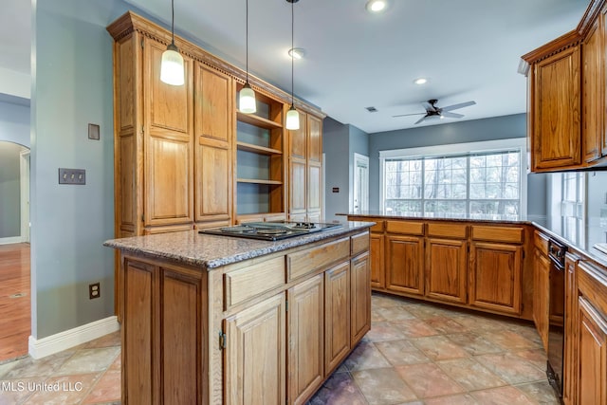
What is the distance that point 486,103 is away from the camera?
15.9 ft

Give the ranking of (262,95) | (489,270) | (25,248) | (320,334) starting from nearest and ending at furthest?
1. (320,334)
2. (489,270)
3. (262,95)
4. (25,248)

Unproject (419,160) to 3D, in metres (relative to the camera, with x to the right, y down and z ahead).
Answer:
(2.60, -0.93, 6.53)

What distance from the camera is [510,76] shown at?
374 centimetres

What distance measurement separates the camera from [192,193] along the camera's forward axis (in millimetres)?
2543

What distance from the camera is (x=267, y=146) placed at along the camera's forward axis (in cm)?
393

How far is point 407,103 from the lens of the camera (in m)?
4.84

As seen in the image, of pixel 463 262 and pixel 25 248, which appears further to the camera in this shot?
pixel 25 248

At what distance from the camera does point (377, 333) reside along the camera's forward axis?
241 centimetres

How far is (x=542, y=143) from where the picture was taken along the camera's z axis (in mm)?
2506

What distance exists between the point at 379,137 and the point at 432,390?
591cm

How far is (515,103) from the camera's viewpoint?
190 inches

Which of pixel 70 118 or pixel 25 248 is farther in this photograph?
pixel 25 248

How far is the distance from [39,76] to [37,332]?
1771mm

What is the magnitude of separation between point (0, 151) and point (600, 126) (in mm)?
9526

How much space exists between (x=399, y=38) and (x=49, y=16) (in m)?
2.87

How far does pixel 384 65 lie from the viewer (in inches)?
137

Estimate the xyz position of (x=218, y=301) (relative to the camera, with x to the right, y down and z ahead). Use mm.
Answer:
(-292, 339, 1003)

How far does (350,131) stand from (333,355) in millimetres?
5101

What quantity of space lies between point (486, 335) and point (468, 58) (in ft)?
9.41

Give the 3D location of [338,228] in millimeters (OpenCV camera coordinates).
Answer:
(218, 161, 1835)

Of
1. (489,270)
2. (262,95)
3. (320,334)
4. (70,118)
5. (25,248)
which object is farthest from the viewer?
(25,248)

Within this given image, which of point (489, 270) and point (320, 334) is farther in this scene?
point (489, 270)
